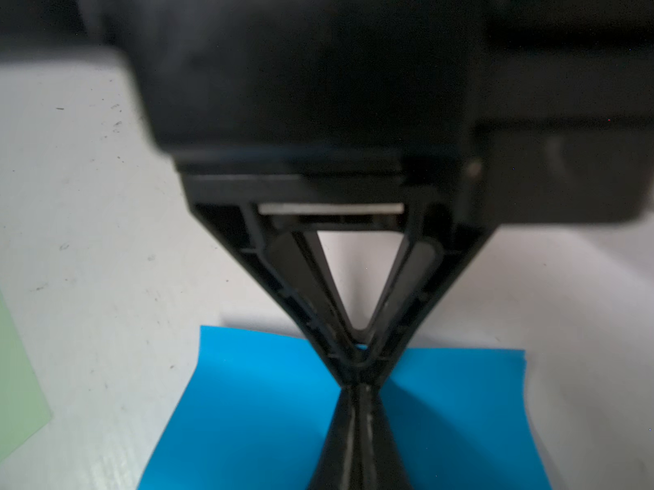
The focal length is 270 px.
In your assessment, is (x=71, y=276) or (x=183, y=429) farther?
(x=71, y=276)

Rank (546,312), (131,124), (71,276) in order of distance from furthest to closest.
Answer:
(131,124), (71,276), (546,312)

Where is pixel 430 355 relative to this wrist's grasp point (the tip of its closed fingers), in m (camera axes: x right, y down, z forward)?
(0.030, -0.010, 0.008)

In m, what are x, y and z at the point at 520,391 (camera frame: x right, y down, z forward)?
(0.070, 0.050, 0.093)

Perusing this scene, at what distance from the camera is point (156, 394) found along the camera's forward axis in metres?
0.11

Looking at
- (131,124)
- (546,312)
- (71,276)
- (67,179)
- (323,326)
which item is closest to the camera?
(323,326)

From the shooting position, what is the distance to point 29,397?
112 mm

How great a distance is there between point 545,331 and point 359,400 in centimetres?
8.1

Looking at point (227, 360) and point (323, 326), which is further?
point (227, 360)

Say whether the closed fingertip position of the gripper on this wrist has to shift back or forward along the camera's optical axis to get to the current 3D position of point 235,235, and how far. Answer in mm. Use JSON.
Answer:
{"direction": "back", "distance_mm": 32}

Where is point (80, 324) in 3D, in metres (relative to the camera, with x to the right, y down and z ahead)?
(-0.101, 0.031, 0.124)

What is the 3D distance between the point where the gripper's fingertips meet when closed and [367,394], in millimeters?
12

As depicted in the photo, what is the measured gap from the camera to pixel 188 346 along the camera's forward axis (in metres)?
0.12

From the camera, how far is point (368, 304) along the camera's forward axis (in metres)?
0.12

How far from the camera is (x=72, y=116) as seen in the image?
0.20 m

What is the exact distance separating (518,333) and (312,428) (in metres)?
0.09

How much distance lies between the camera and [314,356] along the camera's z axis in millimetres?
105

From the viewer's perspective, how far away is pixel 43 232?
0.497 ft

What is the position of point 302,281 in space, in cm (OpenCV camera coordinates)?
(-0.6, 0.9, 7.6)

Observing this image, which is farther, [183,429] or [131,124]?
[131,124]

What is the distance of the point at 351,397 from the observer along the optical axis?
85 millimetres

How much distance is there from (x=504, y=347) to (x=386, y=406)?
0.05 m

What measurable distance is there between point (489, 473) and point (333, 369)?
59 millimetres

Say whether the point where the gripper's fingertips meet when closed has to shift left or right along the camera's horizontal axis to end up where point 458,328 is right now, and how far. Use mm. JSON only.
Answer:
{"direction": "right", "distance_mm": 43}

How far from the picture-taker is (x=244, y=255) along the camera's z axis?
6.5 cm

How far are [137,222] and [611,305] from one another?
0.732 feet

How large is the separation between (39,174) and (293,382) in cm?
18.9
